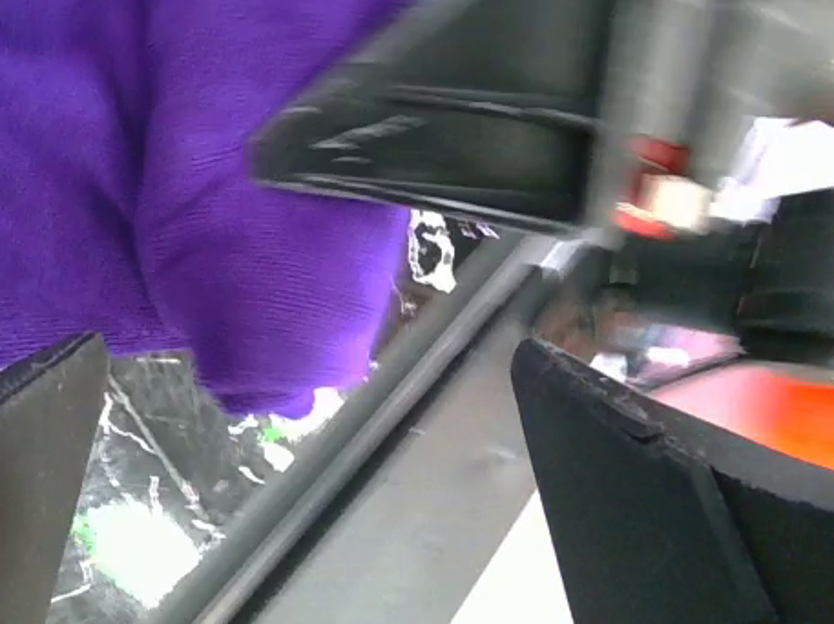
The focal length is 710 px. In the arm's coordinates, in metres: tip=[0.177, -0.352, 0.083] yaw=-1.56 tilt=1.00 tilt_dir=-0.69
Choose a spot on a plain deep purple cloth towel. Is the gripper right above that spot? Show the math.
Plain deep purple cloth towel: at (17, 37)
Going straight down, the gripper lands at: (225, 333)
Offset right in the image ≈ -0.026 m
Offset up in the image ≈ 0.069 m
Image right, in the arm's axes = (cos(yaw), sin(yaw)) = (cos(-1.56), sin(-1.56)) = (0.011, -1.000)
Image up, in the arm's axes = (-sin(yaw), cos(yaw)) = (1.000, 0.011)
Move = offset right × image right + offset up × image up = -0.026 × (0.011, -1.000) + 0.069 × (1.000, 0.011) = (0.069, 0.027) m
Target = tip + move = (0.177, -0.352) + (0.069, 0.027) = (0.246, -0.325) m
Length of the move = √(0.069² + 0.027²) = 0.074 m
Lined up (within 0.02 m)? 0.074 ≥ 0.02, so no
